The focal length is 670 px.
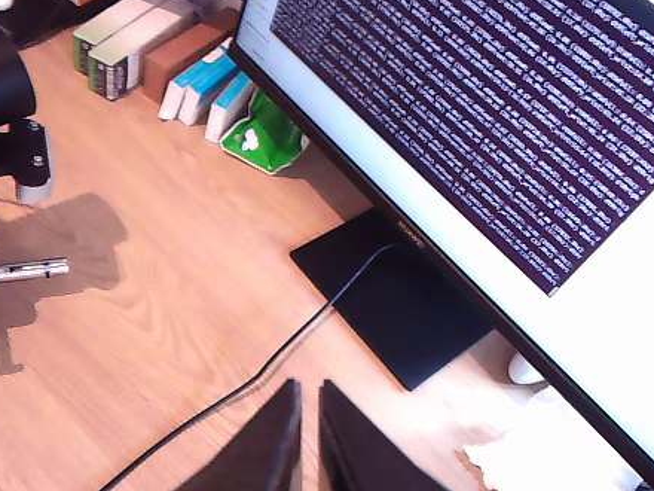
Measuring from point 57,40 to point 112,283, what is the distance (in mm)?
354

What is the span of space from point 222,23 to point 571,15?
48.6 centimetres

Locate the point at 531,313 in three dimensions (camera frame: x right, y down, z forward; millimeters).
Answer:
(160, 53, 538)

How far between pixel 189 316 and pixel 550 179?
0.333 meters

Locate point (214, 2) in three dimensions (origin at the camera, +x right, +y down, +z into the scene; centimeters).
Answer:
(-14.0, -30.4, 84.6)

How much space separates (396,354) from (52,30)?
1.826ft

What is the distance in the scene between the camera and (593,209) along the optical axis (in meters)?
0.473

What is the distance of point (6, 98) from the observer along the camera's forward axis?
1.455 feet

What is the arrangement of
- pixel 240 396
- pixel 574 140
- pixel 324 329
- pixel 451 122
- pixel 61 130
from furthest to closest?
pixel 61 130 → pixel 324 329 → pixel 240 396 → pixel 451 122 → pixel 574 140

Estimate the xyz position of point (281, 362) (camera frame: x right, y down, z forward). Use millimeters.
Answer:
(-41, 107, 614)

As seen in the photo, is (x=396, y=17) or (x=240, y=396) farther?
(x=240, y=396)

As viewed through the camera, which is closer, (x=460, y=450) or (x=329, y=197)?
(x=460, y=450)

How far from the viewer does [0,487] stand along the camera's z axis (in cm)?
48.8

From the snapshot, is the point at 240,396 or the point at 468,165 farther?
the point at 240,396

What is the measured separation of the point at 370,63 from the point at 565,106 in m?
0.170

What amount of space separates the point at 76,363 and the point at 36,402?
0.044 m

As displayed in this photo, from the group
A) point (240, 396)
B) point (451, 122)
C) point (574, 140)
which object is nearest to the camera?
point (574, 140)

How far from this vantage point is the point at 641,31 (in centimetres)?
41.6

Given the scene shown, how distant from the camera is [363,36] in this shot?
56.0 centimetres

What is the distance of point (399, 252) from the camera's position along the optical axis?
72.9 cm

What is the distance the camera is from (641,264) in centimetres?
46.3

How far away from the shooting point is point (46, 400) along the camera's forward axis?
1.756 ft

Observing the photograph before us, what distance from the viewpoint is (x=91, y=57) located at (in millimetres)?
726
